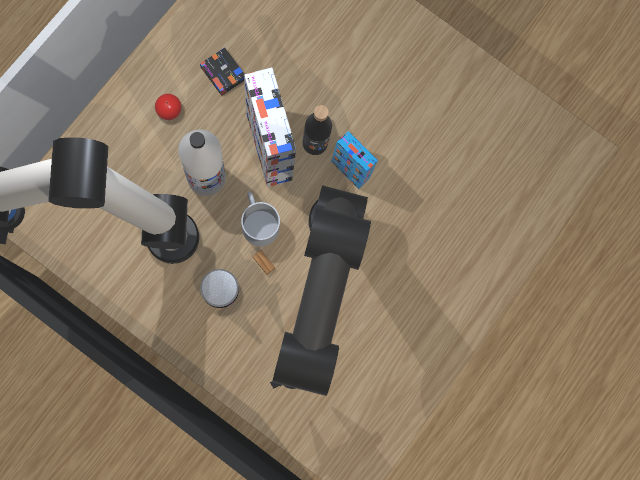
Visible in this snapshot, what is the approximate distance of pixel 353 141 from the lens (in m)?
1.989

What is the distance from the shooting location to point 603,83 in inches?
114.84

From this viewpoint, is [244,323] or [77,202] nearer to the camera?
[77,202]

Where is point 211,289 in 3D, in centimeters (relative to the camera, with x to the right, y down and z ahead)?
(-24.1, 11.0, 204.8)

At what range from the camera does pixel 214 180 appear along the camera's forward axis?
78.99 inches

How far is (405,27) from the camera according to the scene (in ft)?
7.294

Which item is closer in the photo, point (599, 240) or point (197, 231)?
point (197, 231)

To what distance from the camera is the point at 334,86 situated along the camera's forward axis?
2.186m

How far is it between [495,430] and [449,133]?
0.987 meters

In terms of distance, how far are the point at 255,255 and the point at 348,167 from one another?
289 millimetres

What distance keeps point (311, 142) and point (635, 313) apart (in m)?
1.296

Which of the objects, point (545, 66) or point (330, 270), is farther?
point (545, 66)

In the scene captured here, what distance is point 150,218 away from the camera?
1.765 metres

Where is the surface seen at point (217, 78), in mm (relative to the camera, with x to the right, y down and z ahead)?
(-238, -376, 2143)

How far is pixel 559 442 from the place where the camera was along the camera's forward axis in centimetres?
270.9

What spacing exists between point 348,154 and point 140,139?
50.1 cm

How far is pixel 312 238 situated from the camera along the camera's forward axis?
1.660 meters
